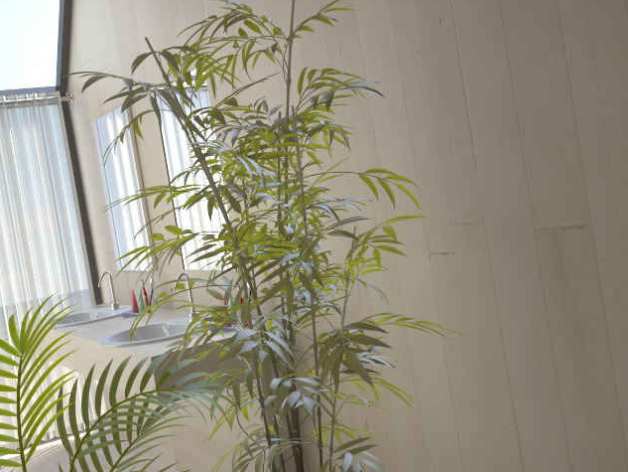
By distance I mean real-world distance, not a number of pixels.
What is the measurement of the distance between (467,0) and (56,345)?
3095 mm

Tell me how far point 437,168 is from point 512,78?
0.40m

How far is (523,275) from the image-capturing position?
7.04 ft

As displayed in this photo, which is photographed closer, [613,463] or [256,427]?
[613,463]

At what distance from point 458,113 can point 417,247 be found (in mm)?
448

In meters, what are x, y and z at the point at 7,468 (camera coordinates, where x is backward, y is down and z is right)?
(-5.03, 1.29, -1.70)

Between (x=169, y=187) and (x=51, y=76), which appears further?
(x=51, y=76)

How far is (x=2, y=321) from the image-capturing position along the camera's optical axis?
5273 millimetres

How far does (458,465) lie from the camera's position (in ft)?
8.29

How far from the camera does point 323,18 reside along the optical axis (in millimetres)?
2249

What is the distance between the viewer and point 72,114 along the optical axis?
5552mm

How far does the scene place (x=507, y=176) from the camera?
7.00 feet

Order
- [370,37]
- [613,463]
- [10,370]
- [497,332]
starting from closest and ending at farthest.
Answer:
1. [613,463]
2. [497,332]
3. [370,37]
4. [10,370]

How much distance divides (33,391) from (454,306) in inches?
45.0

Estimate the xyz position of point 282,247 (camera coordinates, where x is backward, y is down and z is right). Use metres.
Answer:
(-2.10, 0.03, -0.07)

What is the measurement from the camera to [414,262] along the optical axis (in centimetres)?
255

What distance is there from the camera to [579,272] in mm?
1975

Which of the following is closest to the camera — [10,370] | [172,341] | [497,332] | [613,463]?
[613,463]

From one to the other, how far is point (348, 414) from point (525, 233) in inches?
47.1

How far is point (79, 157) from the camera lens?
18.3ft

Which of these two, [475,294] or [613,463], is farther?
[475,294]

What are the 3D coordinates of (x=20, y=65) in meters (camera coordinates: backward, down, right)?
(-14.94, -2.87, -4.92)

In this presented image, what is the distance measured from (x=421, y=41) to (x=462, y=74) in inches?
7.6
